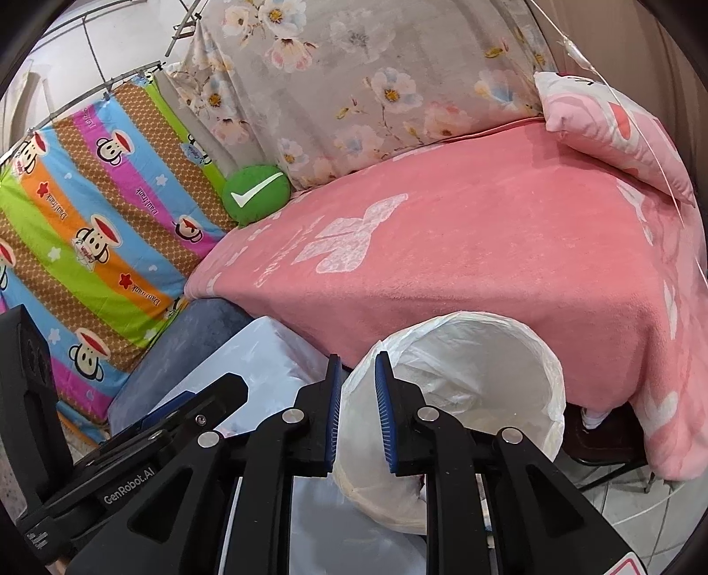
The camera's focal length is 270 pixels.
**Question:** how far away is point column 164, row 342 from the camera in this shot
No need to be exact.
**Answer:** roughly 36 in

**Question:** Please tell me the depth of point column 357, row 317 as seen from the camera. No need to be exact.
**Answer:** roughly 18 in

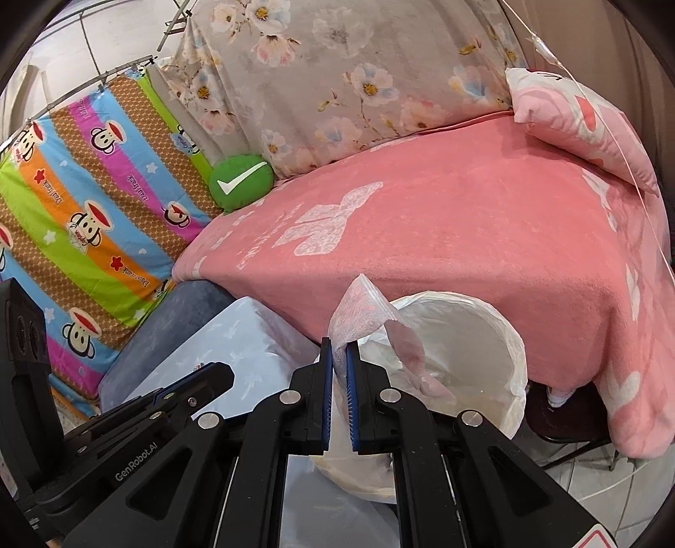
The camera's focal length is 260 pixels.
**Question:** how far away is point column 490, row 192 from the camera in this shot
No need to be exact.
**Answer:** roughly 14 in

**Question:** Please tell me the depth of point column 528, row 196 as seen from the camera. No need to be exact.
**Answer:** roughly 12 in

